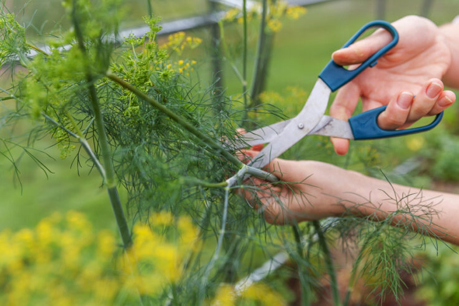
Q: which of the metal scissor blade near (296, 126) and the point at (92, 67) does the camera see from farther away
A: I think the metal scissor blade near (296, 126).
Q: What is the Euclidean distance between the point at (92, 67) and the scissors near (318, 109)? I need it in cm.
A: About 25.8 cm, straight-line.
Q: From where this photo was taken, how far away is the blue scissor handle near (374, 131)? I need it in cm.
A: About 59.2 cm.
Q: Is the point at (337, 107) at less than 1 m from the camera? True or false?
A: true
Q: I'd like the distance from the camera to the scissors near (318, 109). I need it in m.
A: 0.586 m from the camera.
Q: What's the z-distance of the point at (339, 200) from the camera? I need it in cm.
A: I'd estimate 60.0 cm.
